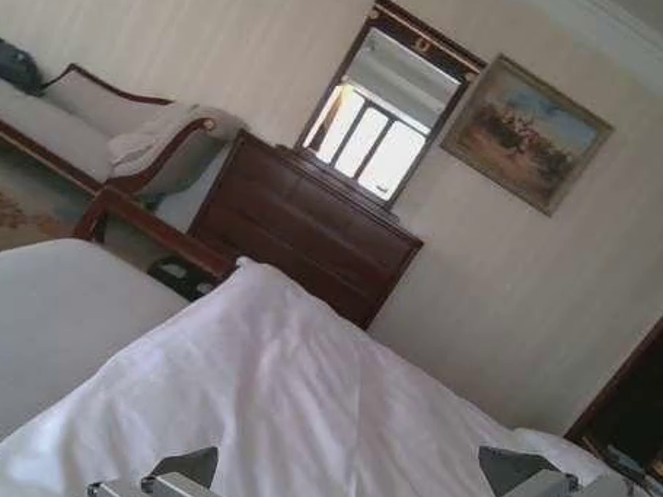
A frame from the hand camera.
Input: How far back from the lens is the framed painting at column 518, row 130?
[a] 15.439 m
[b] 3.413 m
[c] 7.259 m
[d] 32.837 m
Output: b
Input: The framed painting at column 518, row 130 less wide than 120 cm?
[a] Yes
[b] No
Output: a
